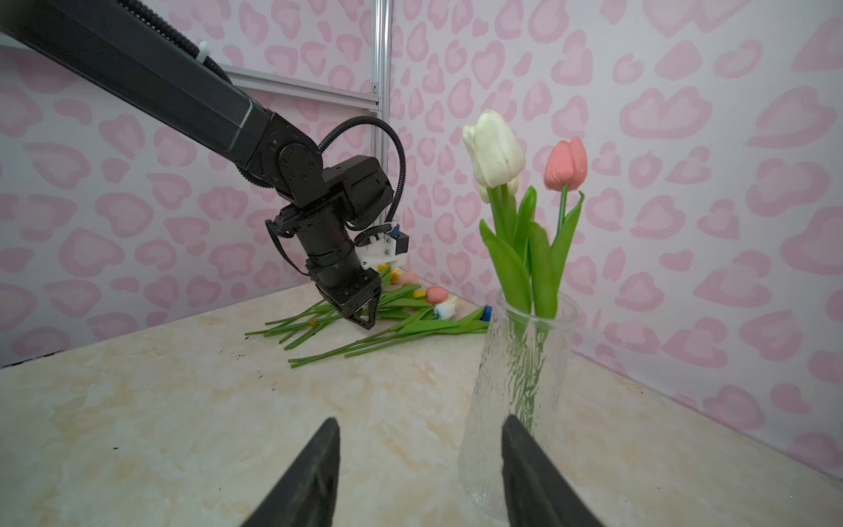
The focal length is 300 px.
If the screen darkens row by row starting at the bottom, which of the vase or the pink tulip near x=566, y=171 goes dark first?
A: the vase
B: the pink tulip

A

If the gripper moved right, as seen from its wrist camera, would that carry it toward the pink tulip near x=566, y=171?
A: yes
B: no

A

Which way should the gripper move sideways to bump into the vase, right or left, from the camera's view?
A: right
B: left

A

